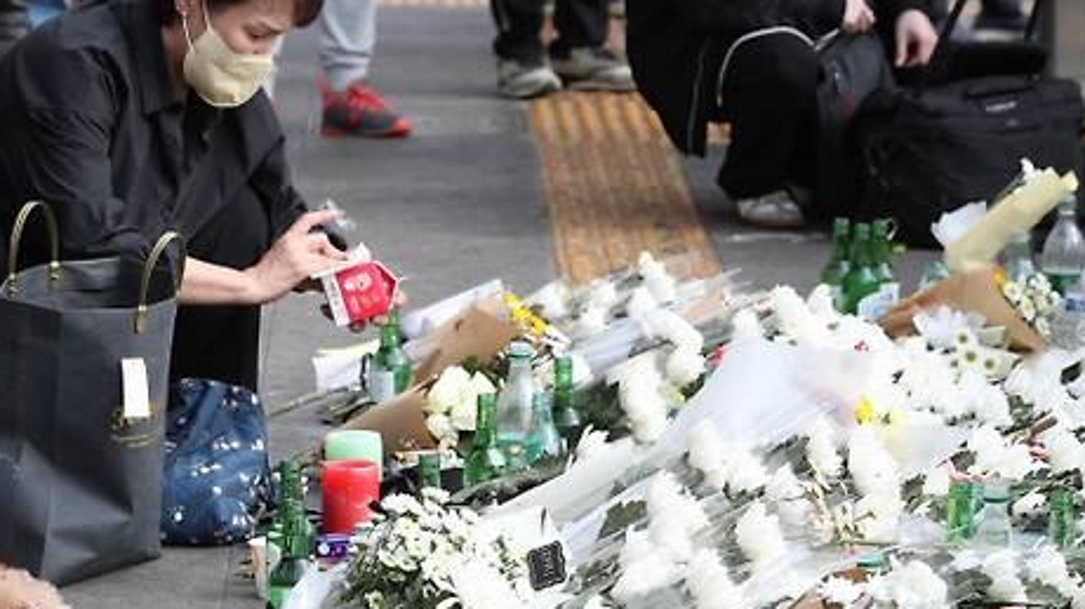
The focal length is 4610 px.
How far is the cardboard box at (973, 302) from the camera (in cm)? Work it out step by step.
Endpoints: (878, 319), (1044, 340)
Actual span ≈ 33.9 cm
Span in pixels = √((1044 − 878)² + (340 − 319)²) = 167 px
Depth = focal length × actual span ÷ span in pixels = 4610 × 33.9 ÷ 167 = 935.8 cm
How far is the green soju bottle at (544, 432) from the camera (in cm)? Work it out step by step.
Endpoints: (537, 393), (549, 460)
Actual span ≈ 12.8 cm
Span in pixels = √((549 − 537)² + (460 − 393)²) = 68 px
Depth = focal length × actual span ÷ span in pixels = 4610 × 12.8 ÷ 68 = 867.8 cm
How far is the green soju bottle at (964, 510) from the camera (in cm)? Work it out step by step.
Endpoints: (960, 478), (960, 541)
Actual span ≈ 9.6 cm
Span in pixels = 541 − 478 = 63 px
Depth = focal length × actual span ÷ span in pixels = 4610 × 9.6 ÷ 63 = 702.5 cm
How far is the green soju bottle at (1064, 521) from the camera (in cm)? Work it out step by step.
Endpoints: (1062, 488), (1062, 546)
Actual span ≈ 9.0 cm
Span in pixels = 546 − 488 = 58 px
Depth = focal length × actual span ÷ span in pixels = 4610 × 9.0 ÷ 58 = 715.3 cm
